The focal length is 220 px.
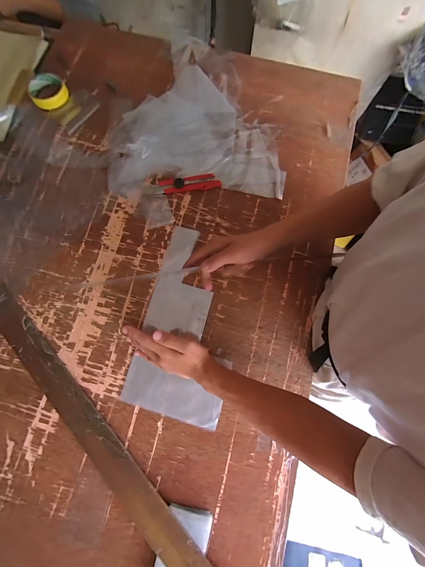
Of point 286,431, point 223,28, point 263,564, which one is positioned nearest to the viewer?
point 286,431

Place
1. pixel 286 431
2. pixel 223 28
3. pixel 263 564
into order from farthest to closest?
1. pixel 223 28
2. pixel 263 564
3. pixel 286 431

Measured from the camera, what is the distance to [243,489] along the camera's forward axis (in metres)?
0.387

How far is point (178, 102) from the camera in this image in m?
0.521

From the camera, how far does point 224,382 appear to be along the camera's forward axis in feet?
1.141

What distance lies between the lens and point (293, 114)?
0.537m

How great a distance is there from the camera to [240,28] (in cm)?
84.1

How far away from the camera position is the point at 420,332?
196 millimetres

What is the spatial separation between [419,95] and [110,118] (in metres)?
0.877

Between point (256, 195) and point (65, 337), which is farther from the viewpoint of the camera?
point (256, 195)

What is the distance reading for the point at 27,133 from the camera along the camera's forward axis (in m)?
0.537

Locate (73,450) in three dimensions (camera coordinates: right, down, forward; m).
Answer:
(-0.250, 0.302, 0.401)

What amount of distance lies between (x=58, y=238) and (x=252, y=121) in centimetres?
52.2

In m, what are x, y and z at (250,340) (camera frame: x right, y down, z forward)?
(0.074, 0.110, 0.431)

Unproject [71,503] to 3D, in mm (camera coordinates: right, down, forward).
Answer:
(-245, 383, 387)

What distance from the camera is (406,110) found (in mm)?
732

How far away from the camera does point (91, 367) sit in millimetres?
429

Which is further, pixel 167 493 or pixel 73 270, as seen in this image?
pixel 73 270

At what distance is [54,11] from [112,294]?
1.022 metres

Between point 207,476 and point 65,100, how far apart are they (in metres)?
0.885

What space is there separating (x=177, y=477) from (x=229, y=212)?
0.514 metres

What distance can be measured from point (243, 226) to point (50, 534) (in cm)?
65.2
